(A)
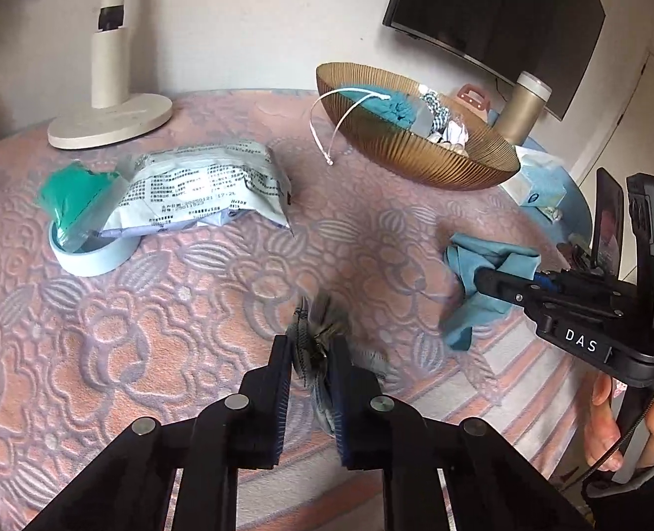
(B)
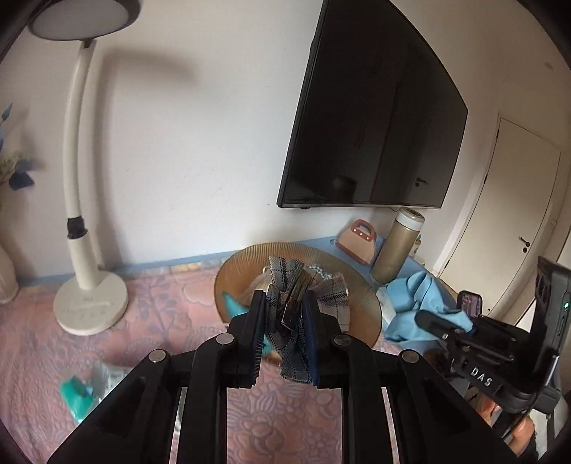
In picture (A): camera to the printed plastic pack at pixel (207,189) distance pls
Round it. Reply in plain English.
Its depth is about 0.16 meters.

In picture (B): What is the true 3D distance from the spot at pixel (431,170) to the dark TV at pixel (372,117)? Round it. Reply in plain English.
Somewhere around 0.45 meters.

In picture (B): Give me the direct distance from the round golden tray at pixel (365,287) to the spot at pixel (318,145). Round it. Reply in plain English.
That's roughly 0.27 meters.

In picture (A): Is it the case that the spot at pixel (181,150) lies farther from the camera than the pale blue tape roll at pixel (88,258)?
yes

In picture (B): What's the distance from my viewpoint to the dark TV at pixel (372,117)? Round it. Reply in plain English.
Approximately 0.40 meters.

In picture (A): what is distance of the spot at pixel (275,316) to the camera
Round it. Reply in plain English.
Its depth is about 0.17 meters.

